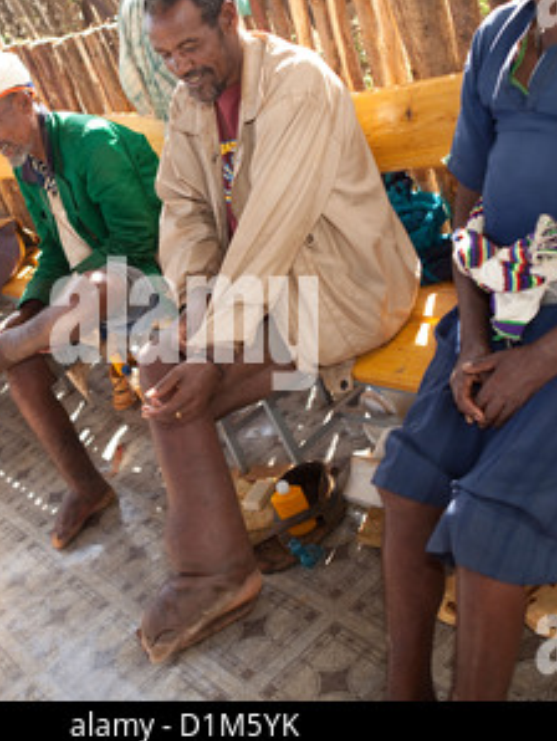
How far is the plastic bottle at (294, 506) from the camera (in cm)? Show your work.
Edge pixels: (278, 481), (306, 534)
Actual size ≈ 22.3 cm
Size in pixels = sqrt((306 - 278)^2 + (534 - 481)^2) = 60 px
Focal length ≈ 790 px
Depth = focal length * actual size / size in pixels = 790 * 22.3 / 60 = 293.6 cm
